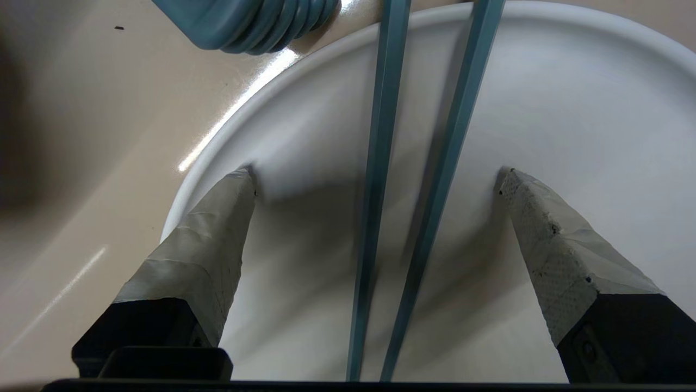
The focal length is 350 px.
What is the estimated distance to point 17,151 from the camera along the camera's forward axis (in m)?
0.13

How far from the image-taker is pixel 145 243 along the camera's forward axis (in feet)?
0.49

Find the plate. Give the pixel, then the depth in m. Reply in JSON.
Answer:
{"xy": [571, 108], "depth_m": 0.131}

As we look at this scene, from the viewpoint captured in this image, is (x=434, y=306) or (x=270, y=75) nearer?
(x=270, y=75)

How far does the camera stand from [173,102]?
12.9 centimetres

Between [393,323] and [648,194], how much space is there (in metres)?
0.12

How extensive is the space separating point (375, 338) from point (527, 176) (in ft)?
0.34

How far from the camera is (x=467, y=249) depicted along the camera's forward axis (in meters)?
0.16

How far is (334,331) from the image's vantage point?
0.17m

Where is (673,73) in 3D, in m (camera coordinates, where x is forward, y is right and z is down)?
(0.123, 0.115, -0.046)

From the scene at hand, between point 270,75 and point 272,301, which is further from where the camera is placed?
point 272,301

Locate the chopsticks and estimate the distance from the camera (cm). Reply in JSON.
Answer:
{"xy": [457, 136], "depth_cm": 13.1}

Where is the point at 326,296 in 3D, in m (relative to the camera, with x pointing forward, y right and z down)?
(0.164, -0.009, 0.043)

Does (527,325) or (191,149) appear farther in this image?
(527,325)

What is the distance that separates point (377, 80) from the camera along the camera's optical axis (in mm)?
121

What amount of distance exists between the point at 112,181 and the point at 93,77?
0.126 feet

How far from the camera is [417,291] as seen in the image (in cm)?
16.6

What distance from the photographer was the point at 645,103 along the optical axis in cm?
13.0

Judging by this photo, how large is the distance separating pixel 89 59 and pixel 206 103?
0.04m
